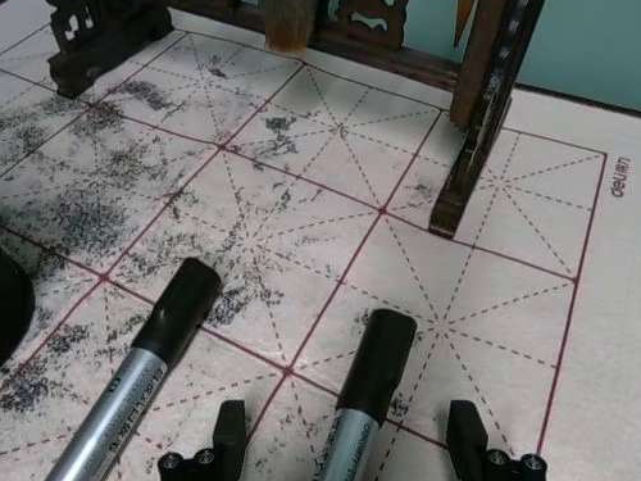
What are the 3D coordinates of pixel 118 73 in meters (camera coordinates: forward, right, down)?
(0.346, -0.137, -0.113)

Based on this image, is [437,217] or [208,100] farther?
[208,100]

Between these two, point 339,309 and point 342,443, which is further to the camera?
point 339,309

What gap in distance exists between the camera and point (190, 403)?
0.20 m

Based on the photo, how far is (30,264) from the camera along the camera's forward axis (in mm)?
243

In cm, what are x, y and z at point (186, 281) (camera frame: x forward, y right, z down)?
(21.6, -5.7, 1.8)

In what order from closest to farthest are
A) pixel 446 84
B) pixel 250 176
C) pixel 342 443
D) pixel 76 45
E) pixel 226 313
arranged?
pixel 342 443, pixel 226 313, pixel 446 84, pixel 250 176, pixel 76 45

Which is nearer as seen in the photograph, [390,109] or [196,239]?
[196,239]

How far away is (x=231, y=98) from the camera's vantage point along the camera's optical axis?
1.070ft

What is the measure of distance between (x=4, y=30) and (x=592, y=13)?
40.8cm

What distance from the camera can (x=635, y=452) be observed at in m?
0.19

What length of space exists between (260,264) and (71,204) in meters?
0.11

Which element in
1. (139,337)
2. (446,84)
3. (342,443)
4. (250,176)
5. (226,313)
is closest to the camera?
(342,443)

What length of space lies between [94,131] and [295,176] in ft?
0.42

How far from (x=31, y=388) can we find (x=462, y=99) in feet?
0.76

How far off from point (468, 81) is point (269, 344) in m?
0.15

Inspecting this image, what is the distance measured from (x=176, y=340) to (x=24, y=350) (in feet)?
0.23

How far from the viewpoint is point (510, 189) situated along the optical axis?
277mm

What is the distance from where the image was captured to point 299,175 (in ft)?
0.93

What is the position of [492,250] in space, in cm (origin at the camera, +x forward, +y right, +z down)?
(25.0, 8.6, 0.5)

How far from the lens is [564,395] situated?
20.0 centimetres

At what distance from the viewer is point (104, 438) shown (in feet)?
0.59

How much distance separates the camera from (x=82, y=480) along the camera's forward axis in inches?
6.71
